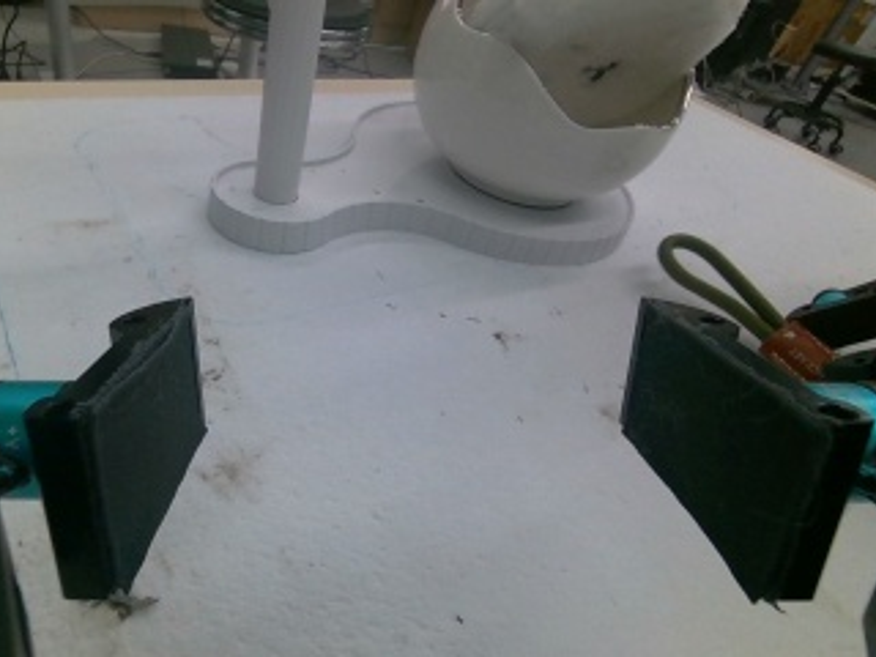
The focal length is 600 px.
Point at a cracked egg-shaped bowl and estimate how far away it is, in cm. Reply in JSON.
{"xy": [540, 160], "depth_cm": 27.2}
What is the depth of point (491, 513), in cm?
17.8
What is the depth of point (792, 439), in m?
0.07
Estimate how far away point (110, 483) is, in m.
0.07
